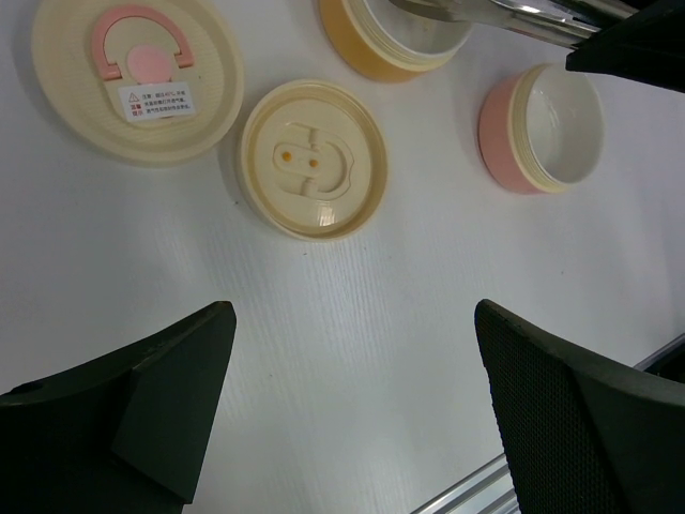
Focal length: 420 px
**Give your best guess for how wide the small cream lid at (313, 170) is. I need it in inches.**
4.6

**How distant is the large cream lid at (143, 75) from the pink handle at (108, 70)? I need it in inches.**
0.7

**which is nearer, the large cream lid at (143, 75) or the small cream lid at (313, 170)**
large cream lid

